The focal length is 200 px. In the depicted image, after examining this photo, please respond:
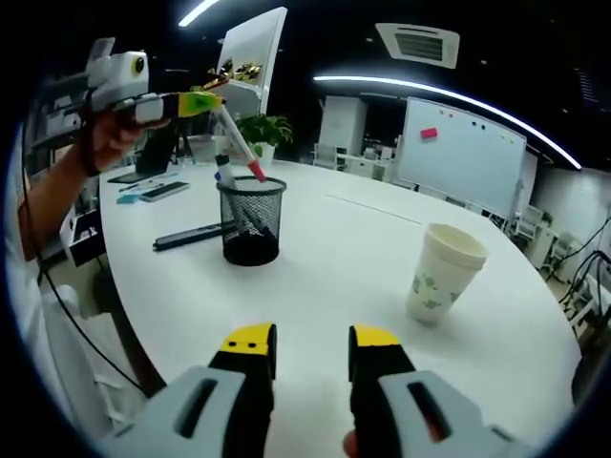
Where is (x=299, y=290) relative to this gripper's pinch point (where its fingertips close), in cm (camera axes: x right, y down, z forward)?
(-2.8, 1.3, 8.9)

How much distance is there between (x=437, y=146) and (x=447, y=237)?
118.5 cm

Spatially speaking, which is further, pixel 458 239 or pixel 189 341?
pixel 458 239

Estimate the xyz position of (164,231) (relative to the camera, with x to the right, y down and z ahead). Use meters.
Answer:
(-0.265, 0.003, 0.285)

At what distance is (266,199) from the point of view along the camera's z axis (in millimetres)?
216

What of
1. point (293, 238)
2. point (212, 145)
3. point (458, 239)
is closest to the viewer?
point (458, 239)

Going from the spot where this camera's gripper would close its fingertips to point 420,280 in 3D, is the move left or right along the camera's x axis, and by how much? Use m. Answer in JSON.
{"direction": "right", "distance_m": 0.097}

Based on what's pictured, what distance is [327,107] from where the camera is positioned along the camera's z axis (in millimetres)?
5225

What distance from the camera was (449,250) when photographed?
14.3cm

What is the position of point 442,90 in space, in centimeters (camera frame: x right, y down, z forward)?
(249.7, -272.0, 260.1)

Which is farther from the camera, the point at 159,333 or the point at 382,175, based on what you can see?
the point at 382,175

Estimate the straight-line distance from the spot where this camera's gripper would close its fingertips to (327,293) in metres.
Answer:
0.092

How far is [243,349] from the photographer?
3.08 inches

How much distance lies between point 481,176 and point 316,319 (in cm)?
135.1

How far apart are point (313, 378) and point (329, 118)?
624.0cm

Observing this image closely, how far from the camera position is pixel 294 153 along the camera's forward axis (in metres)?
5.215

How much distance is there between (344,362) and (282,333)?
0.196 ft

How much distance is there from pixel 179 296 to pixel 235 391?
170 millimetres

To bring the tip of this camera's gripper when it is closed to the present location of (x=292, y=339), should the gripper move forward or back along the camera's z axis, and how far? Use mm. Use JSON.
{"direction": "forward", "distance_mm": 27}

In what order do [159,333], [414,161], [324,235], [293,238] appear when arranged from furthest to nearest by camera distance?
[414,161]
[324,235]
[293,238]
[159,333]

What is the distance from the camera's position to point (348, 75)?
348.8cm

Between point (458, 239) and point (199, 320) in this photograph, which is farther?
point (458, 239)

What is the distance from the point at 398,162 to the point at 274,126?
0.825 metres

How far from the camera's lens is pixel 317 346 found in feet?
0.494

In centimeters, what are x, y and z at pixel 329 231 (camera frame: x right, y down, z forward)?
(2.9, 0.4, 37.3)

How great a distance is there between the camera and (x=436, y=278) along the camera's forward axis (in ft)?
0.524

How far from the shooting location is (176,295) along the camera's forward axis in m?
0.170
